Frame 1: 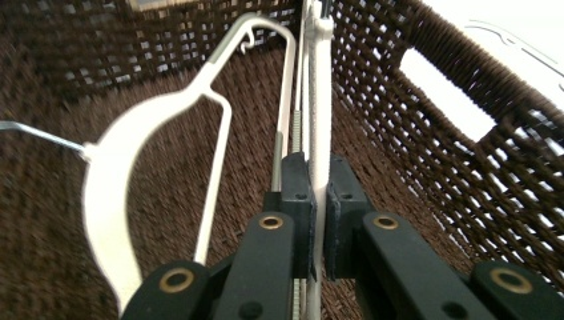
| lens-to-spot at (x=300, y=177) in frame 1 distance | 94 mm. |
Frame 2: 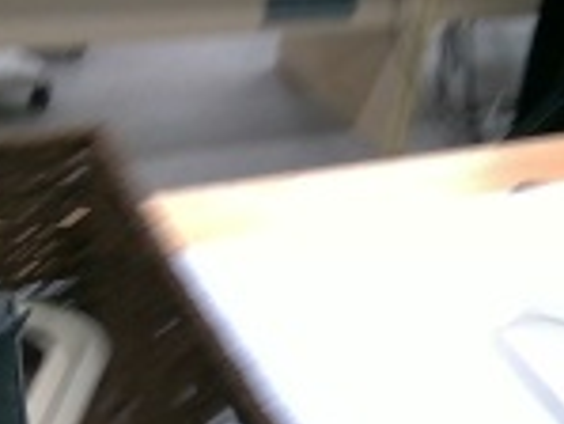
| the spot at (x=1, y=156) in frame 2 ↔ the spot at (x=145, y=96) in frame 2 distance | 1771 mm. |
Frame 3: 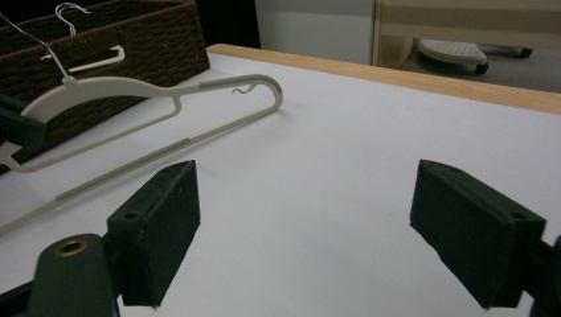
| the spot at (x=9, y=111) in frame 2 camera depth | 1919 mm. |
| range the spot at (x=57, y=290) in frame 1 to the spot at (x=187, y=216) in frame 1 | 86 mm. |
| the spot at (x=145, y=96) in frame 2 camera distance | 2084 mm. |
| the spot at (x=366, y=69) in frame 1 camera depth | 252 mm. |
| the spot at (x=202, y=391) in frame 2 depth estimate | 269 mm. |
